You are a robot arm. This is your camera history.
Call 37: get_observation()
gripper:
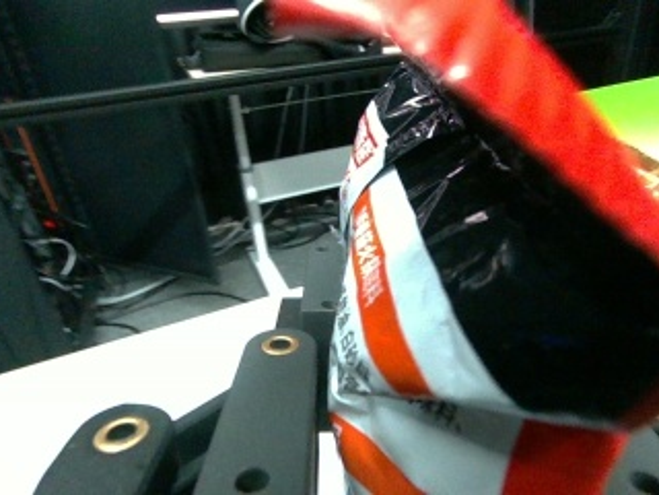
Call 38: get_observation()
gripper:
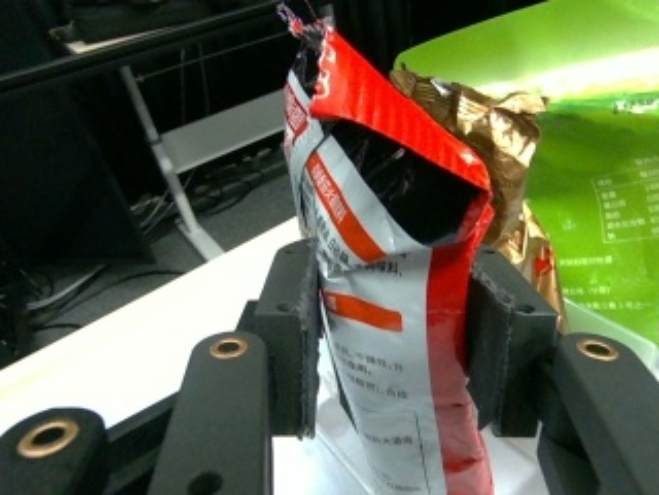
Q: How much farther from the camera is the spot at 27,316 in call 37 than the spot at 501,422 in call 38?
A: 1.05 m.
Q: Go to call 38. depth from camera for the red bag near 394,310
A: ~0.08 m.
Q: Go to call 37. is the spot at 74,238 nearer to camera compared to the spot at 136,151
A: Nope.
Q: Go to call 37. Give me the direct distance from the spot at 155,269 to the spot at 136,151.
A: ~0.42 m.
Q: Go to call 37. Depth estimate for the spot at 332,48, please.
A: ~1.04 m.
